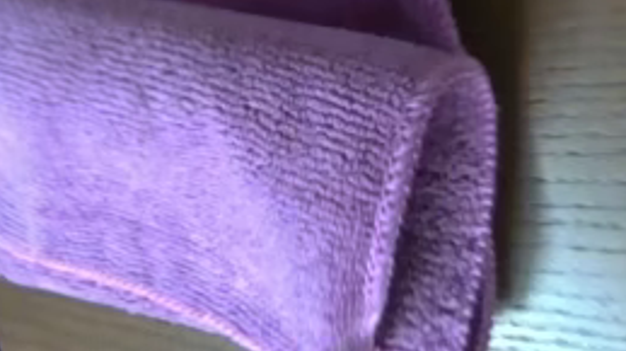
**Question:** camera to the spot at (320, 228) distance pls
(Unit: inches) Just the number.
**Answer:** 6.2

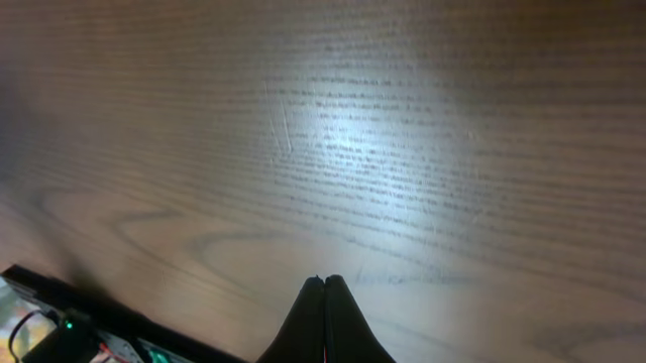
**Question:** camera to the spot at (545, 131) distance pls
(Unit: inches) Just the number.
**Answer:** 4.4

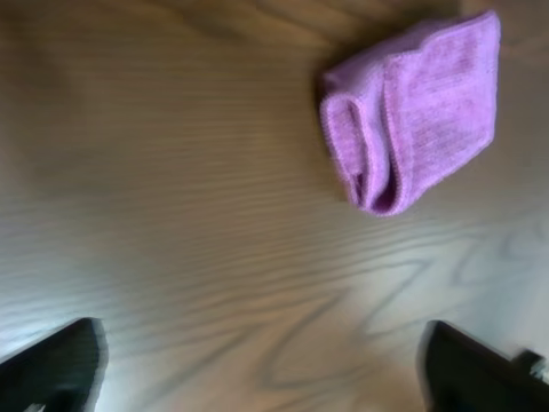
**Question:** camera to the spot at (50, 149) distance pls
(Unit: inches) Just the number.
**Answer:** 6.4

